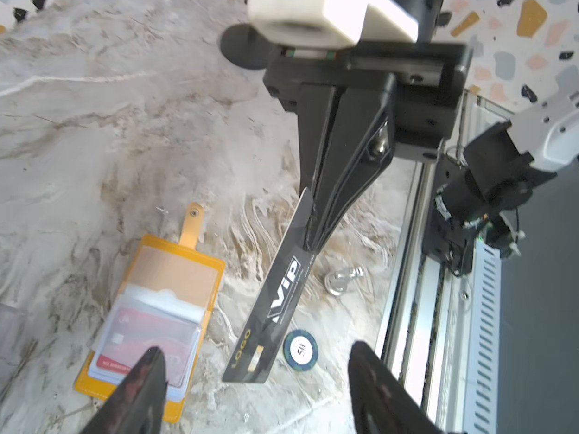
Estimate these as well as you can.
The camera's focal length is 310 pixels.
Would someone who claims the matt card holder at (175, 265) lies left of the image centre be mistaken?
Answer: no
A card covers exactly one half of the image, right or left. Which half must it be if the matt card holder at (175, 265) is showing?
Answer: right
